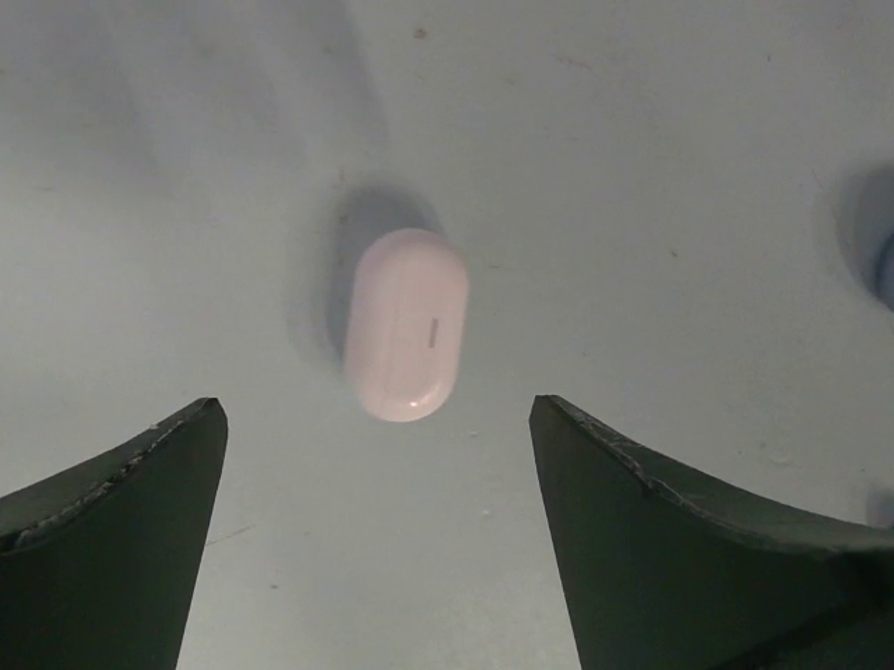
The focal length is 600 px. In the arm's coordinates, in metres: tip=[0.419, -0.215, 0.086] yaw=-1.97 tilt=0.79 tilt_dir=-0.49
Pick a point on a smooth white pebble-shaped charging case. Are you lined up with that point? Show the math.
Smooth white pebble-shaped charging case: at (405, 331)
Spot straight below the gripper: (362, 376)
Error right in the image ≈ 0.015 m
Error up in the image ≈ 0.016 m
Image right, in the arm's axes = (cos(yaw), sin(yaw)) = (cos(-1.97), sin(-1.97)) = (-0.389, -0.921)
Image up, in the arm's axes = (-sin(yaw), cos(yaw)) = (0.921, -0.389)
Move = error right × image right + error up × image up = 0.015 × (-0.389, -0.921) + 0.016 × (0.921, -0.389) = (0.009, -0.020) m
Goal = tip + move = (0.419, -0.215) + (0.009, -0.020) = (0.428, -0.235) m
Distance to move = √(0.009² + (-0.020)²) = 0.022 m
Lined up (within 0.02 m)? 0.022 ≥ 0.02, so no
